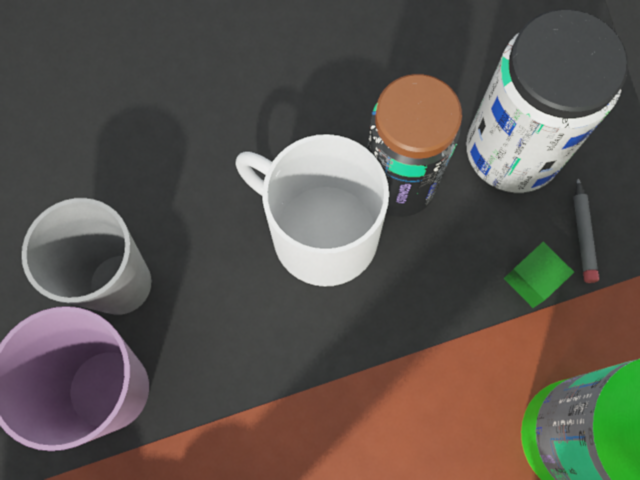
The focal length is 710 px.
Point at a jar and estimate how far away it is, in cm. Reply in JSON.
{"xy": [546, 98], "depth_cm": 46.2}
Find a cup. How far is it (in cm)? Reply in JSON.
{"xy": [86, 258], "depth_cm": 56.5}
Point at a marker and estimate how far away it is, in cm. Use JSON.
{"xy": [585, 235], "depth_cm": 58.4}
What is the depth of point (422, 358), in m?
0.567
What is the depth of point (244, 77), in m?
0.639
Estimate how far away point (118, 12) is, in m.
0.659
